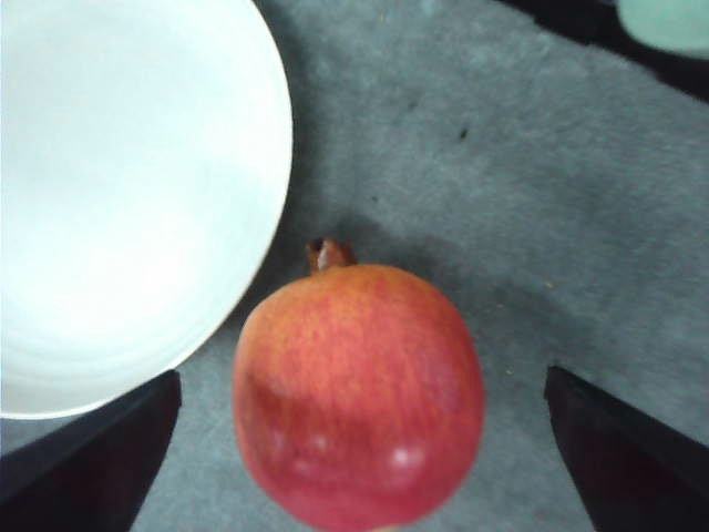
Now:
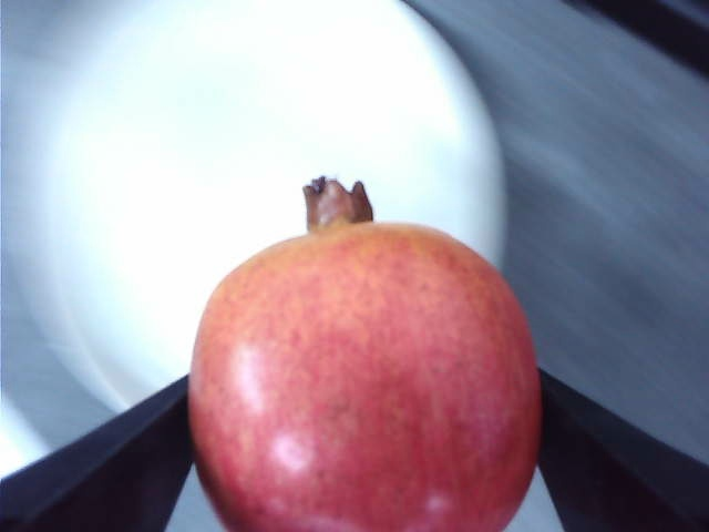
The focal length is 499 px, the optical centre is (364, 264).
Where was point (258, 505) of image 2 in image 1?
moved
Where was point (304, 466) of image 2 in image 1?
moved
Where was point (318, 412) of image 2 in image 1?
moved
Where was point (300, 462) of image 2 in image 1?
moved
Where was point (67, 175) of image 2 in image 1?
out of view
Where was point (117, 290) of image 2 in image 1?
out of view
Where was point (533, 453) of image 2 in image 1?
on the gripper
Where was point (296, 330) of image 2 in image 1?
moved
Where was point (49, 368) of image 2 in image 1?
out of view
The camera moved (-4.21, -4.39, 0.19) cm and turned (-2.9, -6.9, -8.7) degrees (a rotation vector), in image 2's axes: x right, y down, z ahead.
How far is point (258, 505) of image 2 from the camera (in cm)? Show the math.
In image 1: it moved, so can't triangulate
Depth ≈ 8.3 cm
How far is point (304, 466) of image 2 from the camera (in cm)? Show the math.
In image 1: it moved, so can't triangulate
Depth ≈ 8.1 cm
